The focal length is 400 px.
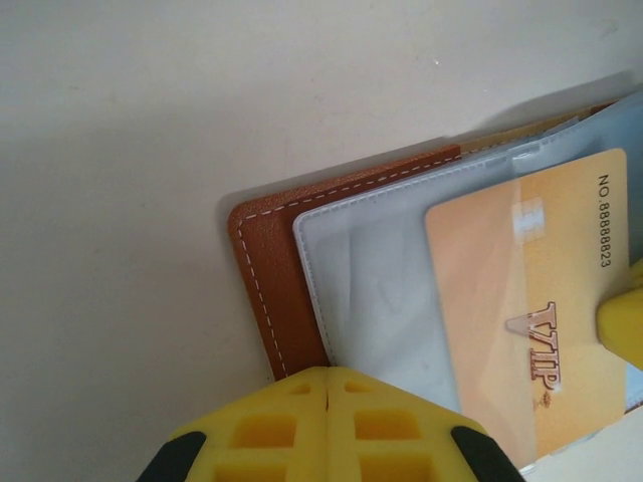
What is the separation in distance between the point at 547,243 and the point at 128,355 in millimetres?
103

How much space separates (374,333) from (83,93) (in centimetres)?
7.7

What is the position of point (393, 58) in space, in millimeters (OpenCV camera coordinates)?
(16, -42, 90)

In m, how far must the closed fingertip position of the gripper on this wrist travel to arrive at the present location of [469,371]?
0.038

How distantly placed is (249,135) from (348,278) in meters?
0.037

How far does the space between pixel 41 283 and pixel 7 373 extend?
19 millimetres

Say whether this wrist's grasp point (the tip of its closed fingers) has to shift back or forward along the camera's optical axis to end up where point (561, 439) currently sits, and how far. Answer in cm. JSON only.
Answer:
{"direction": "forward", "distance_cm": 2.3}

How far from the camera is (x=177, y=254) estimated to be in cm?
8.2

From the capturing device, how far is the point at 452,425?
6.3cm

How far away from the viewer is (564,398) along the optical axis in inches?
4.47

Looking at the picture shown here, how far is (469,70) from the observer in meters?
0.097

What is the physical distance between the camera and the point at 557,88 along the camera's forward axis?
0.106 meters

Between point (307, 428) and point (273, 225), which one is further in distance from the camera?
point (273, 225)

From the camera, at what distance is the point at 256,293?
8.7 centimetres

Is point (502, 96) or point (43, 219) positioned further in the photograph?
point (502, 96)

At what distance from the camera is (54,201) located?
2.89 inches

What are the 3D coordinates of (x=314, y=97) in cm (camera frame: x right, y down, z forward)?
(-0.2, -3.1, 8.6)

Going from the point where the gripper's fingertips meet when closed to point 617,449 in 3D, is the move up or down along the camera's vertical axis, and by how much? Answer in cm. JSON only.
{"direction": "down", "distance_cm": 4.2}

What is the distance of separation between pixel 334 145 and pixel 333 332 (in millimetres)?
43

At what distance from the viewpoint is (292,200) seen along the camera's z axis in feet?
0.280

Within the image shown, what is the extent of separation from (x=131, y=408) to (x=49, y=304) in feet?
0.092

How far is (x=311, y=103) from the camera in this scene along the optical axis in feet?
0.282

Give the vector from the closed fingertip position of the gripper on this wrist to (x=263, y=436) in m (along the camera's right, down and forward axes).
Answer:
(-0.012, 0.001, -0.022)

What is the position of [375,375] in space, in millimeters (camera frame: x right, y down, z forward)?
(13, 32, 95)
